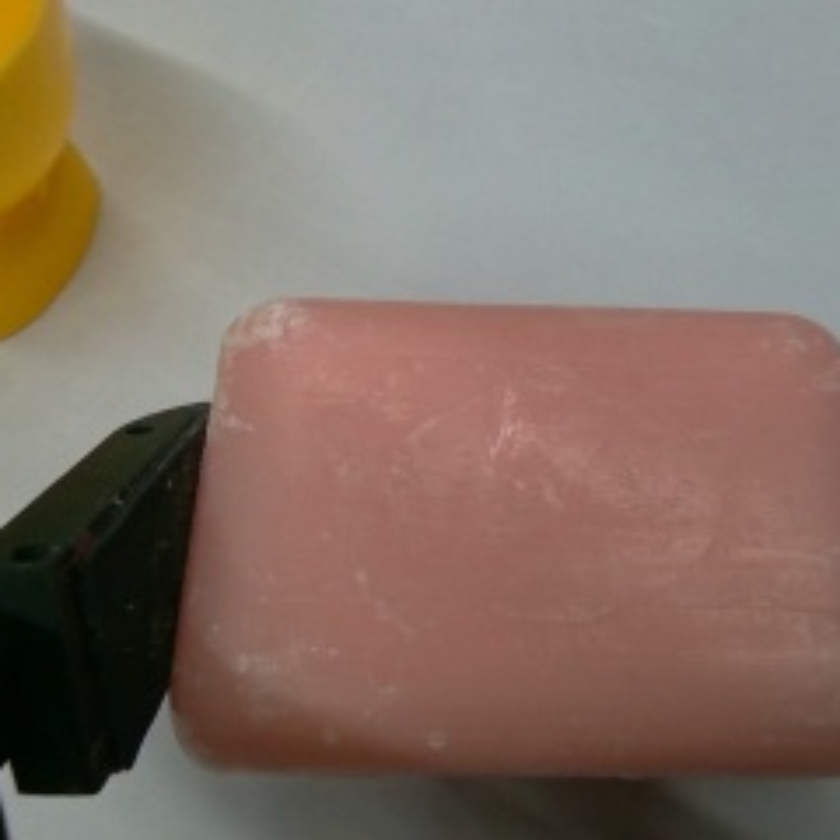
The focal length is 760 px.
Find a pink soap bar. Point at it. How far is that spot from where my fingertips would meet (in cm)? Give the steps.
Where the fingertips would meet: at (524, 464), depth ≈ 11.2 cm
Pink soap bar: at (544, 568), depth ≈ 7.6 cm
Ahead = object depth − fingertip depth = 7.6 − 11.2 = -3.6 cm
Right of the fingertips ≈ -0.1 cm
Down from the fingertips ≈ 0.8 cm
Straight-line distance = √(ahead² + right² + down²) = √((-3.6)² + (-0.1)² + 0.8²) = 3.7 cm
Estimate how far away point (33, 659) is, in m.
0.06
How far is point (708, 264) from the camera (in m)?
0.15
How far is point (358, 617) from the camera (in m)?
0.07
